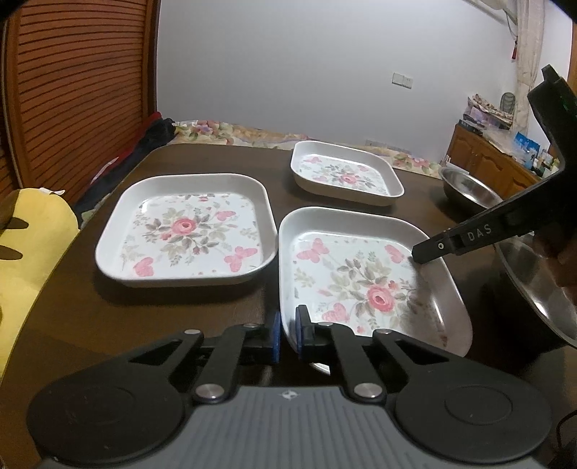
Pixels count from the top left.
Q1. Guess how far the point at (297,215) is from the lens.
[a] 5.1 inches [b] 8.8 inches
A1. [b] 8.8 inches

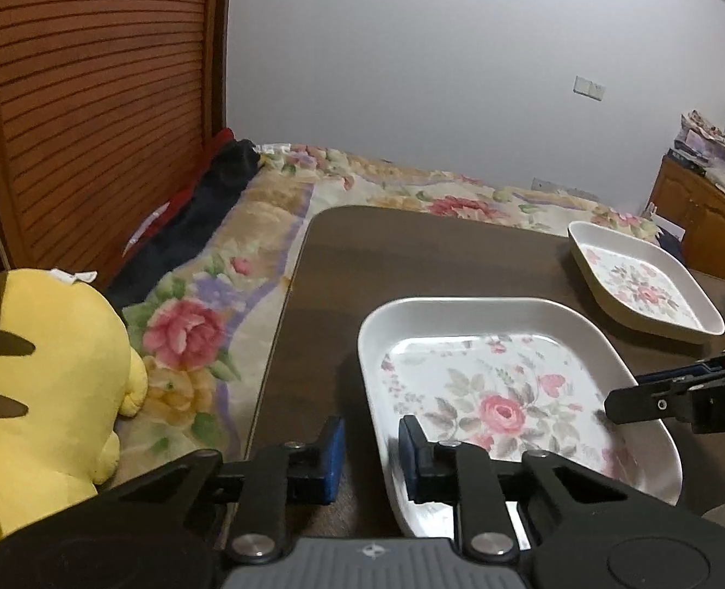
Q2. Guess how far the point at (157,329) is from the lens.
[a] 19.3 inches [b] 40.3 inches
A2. [a] 19.3 inches

